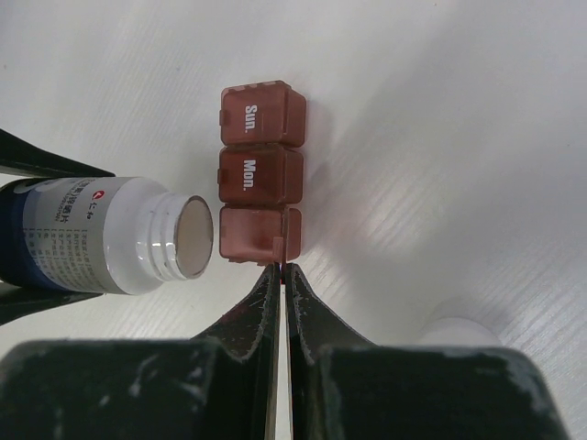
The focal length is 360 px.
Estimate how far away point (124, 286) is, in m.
0.14
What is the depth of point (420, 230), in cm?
16.2
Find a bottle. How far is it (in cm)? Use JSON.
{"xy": [84, 234], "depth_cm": 13.2}
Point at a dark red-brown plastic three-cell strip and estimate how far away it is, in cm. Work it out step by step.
Pixel: (261, 115)
Endpoints: (258, 263), (264, 83)
Apparent size = sqrt((264 - 258)**2 + (263 - 83)**2) = 180 px
Actual size ~ 8.4 cm
Distance = focal length * actual size / apparent size = 360 * 8.4 / 180 = 16.8 cm
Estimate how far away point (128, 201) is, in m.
0.14
